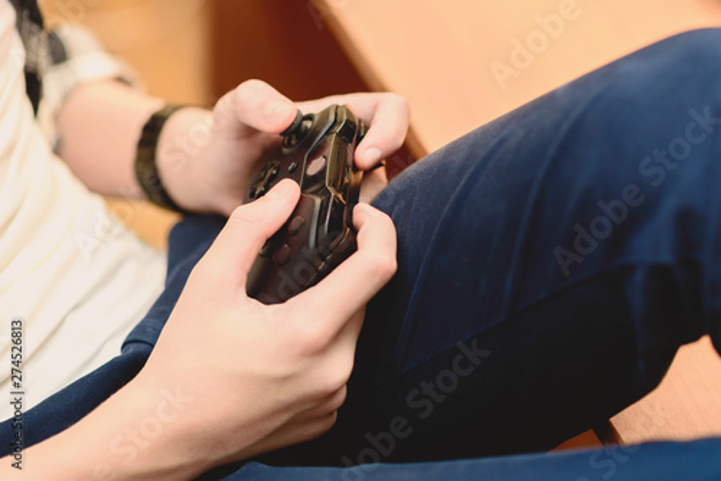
breadth of the black braided bracelet near (150,163) (metres) = 0.017
the black braided bracelet near (150,163) longest visible dimension (metres) = 0.080
the black game controller near (315,208) end-to-end length (metres) = 0.131
